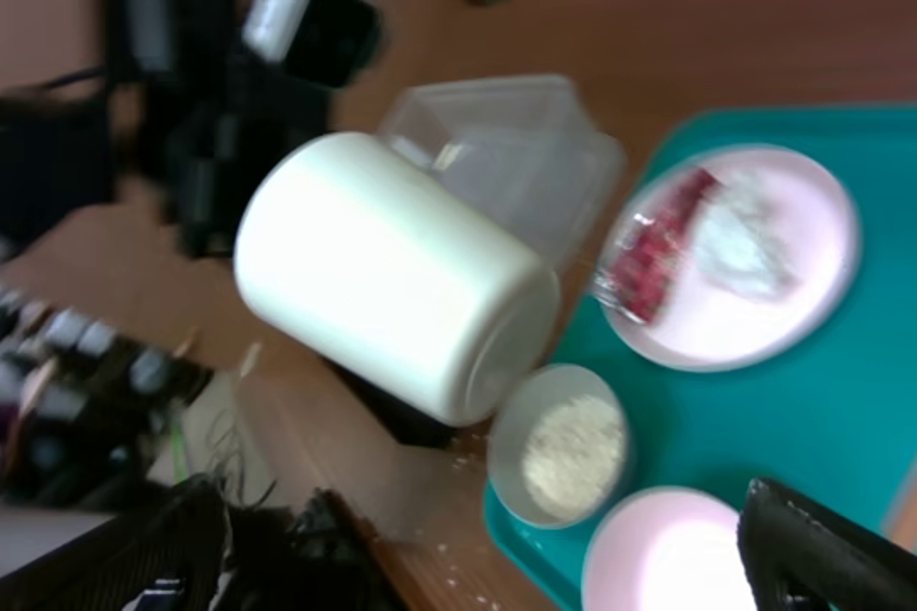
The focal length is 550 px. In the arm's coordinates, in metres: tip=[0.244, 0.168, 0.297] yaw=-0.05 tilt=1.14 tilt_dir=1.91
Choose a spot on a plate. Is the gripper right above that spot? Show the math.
Plate: pixel (717, 331)
Spot straight below the gripper: (843, 608)
Gap right in the image ≈ -0.028 m
Gap up in the image ≈ 0.180 m
Image right, in the arm's axes = (cos(yaw), sin(yaw)) = (cos(-0.05), sin(-0.05)) = (0.999, -0.050)
Image up, in the arm's axes = (-sin(yaw), cos(yaw)) = (0.050, 0.999)
Move = gap right × image right + gap up × image up = -0.028 × (0.999, -0.050) + 0.180 × (0.050, 0.999) = (-0.019, 0.181) m
Goal = tip + move = (0.244, 0.168) + (-0.019, 0.181) = (0.225, 0.349) m
Length of the move = √((-0.019)² + 0.181²) = 0.182 m
Lined up (within 0.02 m)? 0.182 ≥ 0.02, so no
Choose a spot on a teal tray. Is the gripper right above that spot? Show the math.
Teal tray: pixel (815, 418)
Spot straight below the gripper: (843, 608)
Gap right in the image ≈ 0.016 m (measured in the arm's xy plane; from this camera angle, the point appears left of the landing spot)
Gap up in the image ≈ 0.104 m
Image right, in the arm's axes = (cos(yaw), sin(yaw)) = (cos(-0.05), sin(-0.05)) = (0.999, -0.050)
Image up, in the arm's axes = (-sin(yaw), cos(yaw)) = (0.050, 0.999)
Move = gap right × image right + gap up × image up = 0.016 × (0.999, -0.050) + 0.104 × (0.050, 0.999) = (0.021, 0.103) m
Goal = tip + move = (0.244, 0.168) + (0.021, 0.103) = (0.265, 0.271) m
Length of the move = √(0.021² + 0.103²) = 0.105 m
Lined up (within 0.02 m)? 0.105 ≥ 0.02, so no
